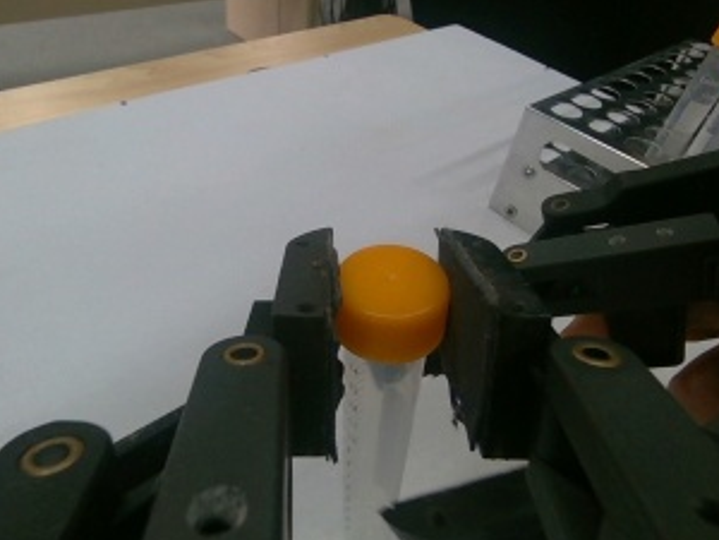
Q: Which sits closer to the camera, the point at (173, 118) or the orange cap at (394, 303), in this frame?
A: the orange cap at (394, 303)
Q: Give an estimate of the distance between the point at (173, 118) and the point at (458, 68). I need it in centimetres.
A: 28.2 centimetres
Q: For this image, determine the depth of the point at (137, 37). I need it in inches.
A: 79.6 inches
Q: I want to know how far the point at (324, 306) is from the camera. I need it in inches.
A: 3.2 inches
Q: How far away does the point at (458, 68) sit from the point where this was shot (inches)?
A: 20.1 inches
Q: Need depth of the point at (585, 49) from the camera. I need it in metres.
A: 1.056 metres
